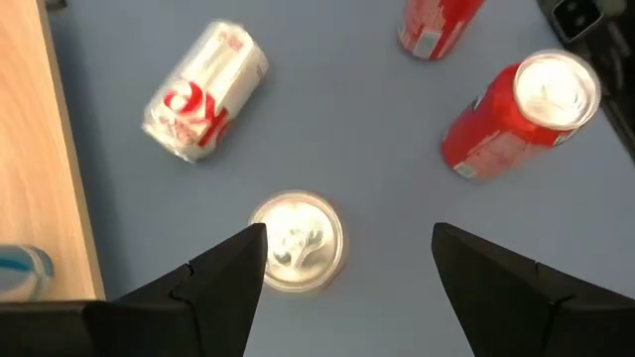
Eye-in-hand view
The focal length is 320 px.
Input: Please tell me how far I should go up or down in the end effector's frame to center on the toppled Diet Coke can at [199, 99].
Output: Up 0.029 m.
Input: how far forward must the claw go to be level with the toppled Diet Coke can at [199, 99]
Output: 0.168 m.
Input: Lateral shift needed to align the end effector with the toppled Diet Coke can at [199, 99]?
Output: Left 0.108 m.
